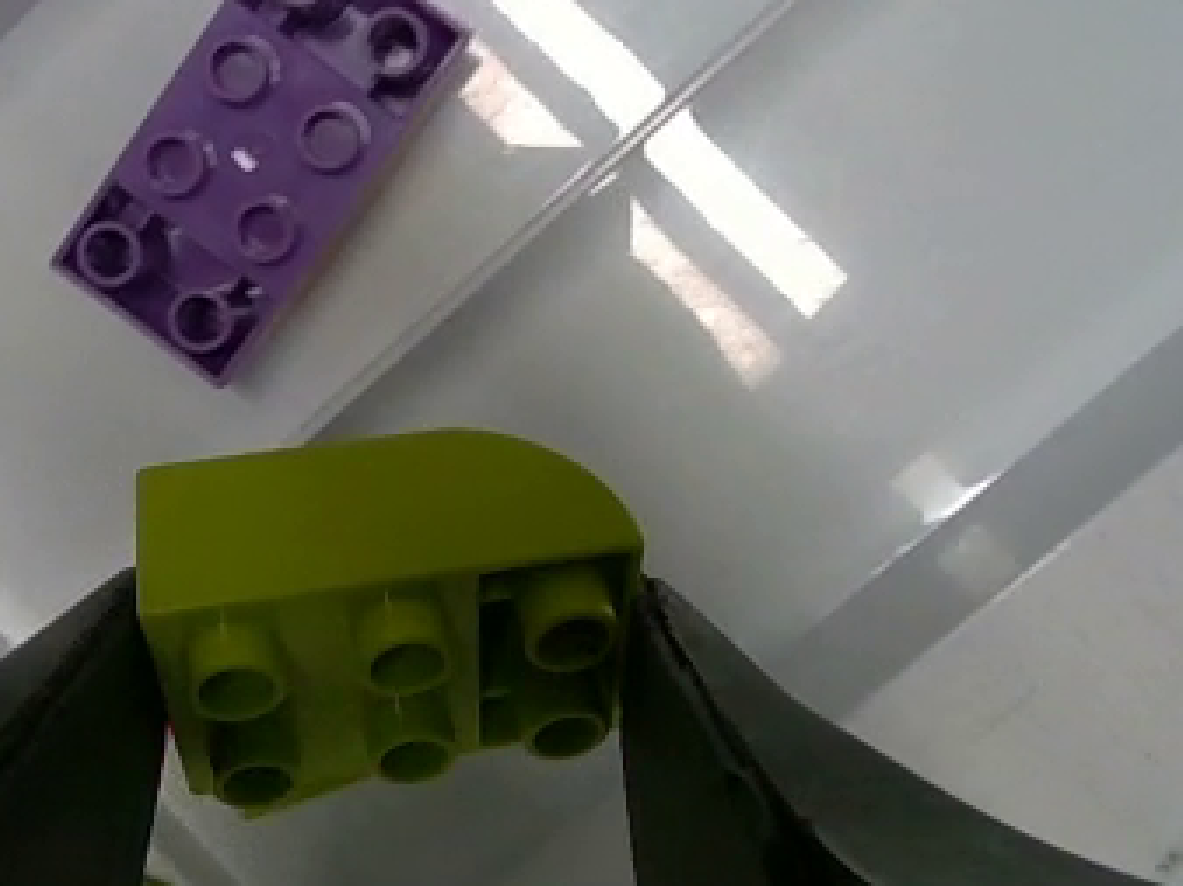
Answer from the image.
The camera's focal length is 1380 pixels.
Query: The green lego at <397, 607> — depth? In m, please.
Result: 0.129
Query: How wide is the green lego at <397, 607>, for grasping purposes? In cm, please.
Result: 4.7
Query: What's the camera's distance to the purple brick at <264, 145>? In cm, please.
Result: 19.5
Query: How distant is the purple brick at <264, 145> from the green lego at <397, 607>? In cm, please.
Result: 9.1
